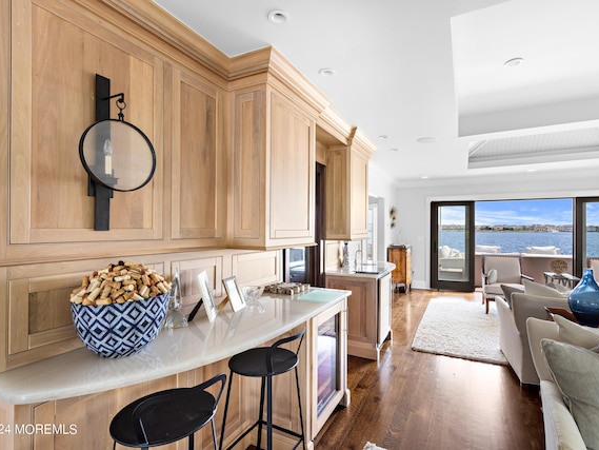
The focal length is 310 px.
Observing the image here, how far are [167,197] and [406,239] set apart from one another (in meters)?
6.63

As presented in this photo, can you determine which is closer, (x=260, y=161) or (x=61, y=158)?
(x=61, y=158)

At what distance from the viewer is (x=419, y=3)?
143 centimetres

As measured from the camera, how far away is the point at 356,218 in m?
3.61

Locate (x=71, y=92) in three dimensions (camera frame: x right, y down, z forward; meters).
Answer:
(-0.91, -0.53, 1.27)

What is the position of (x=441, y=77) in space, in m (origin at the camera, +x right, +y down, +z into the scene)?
(1.00, -1.03, 2.13)

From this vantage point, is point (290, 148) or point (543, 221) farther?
point (543, 221)

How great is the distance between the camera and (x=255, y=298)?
202cm

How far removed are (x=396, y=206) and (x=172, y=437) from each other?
7.10 m

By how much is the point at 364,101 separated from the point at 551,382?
2.23m

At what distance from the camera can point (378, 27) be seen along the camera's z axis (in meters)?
1.62

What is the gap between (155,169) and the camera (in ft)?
5.02

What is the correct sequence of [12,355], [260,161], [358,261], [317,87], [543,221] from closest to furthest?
[12,355]
[260,161]
[317,87]
[358,261]
[543,221]

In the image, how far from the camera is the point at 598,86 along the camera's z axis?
109 inches

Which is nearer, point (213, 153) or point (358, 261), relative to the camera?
point (213, 153)

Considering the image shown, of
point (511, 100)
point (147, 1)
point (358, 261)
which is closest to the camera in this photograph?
point (147, 1)

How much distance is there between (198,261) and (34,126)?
3.29ft

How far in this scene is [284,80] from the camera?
2018 mm

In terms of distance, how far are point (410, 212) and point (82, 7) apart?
709 centimetres

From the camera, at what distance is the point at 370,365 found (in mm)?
3285

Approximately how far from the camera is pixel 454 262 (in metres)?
7.00

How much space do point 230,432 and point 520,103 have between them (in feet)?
13.0

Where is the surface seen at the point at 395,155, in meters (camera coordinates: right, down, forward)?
(1.43, -1.03, 4.55)
